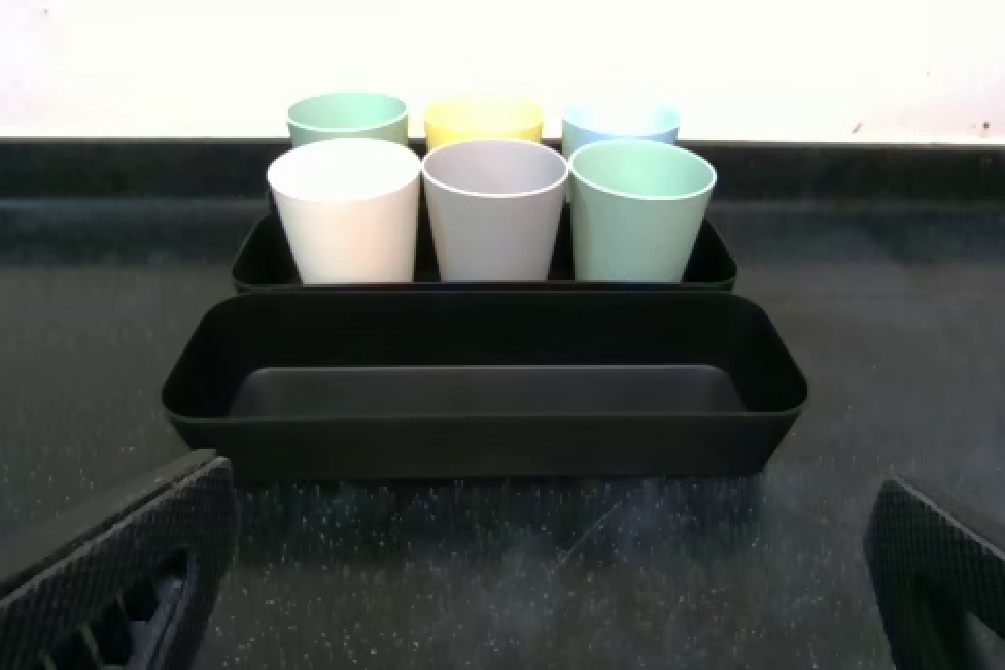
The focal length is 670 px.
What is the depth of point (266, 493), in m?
0.278
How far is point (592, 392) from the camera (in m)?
0.336
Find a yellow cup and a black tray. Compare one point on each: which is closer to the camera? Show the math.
Yellow cup: at (464, 120), depth ≈ 44.5 cm
Black tray: at (336, 384), depth ≈ 33.5 cm
Depths: 33.5 < 44.5
Closer: black tray
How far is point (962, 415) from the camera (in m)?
0.328
